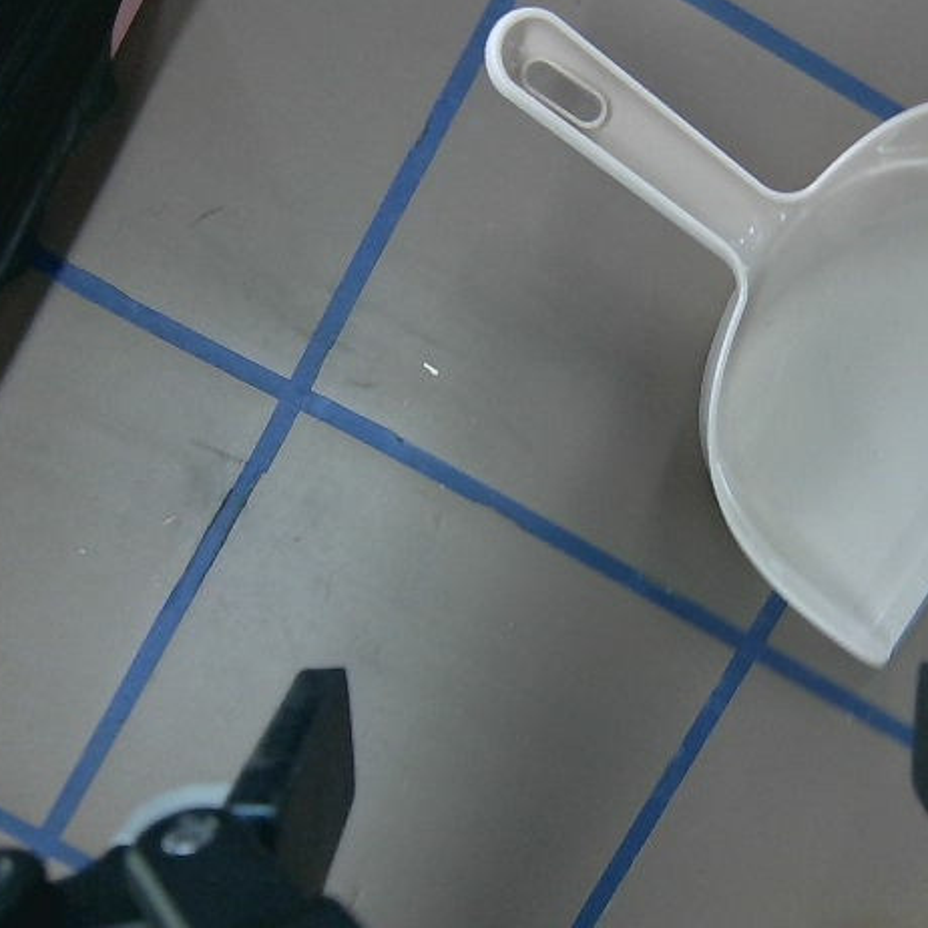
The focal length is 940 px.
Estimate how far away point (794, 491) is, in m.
0.430
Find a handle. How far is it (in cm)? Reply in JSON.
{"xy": [541, 65], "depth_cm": 41.0}
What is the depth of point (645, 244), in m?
0.420
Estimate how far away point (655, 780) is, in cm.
44.3
